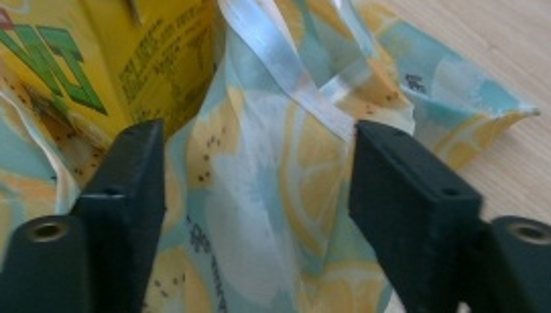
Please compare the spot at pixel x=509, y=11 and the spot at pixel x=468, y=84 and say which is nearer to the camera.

The spot at pixel x=468, y=84.

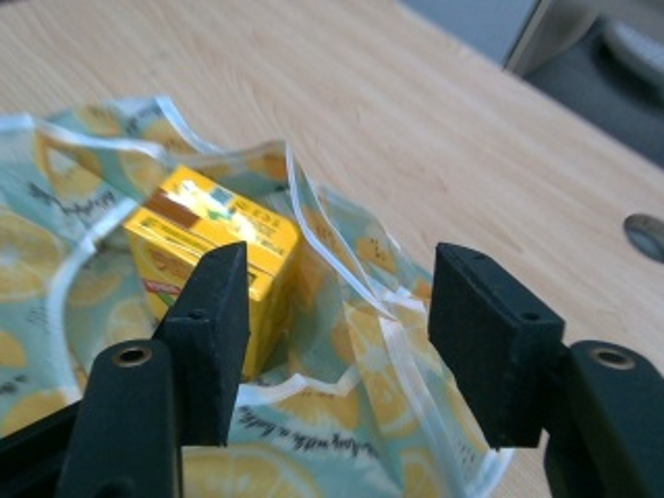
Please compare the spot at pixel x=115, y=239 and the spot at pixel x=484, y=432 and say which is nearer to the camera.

The spot at pixel x=484, y=432.

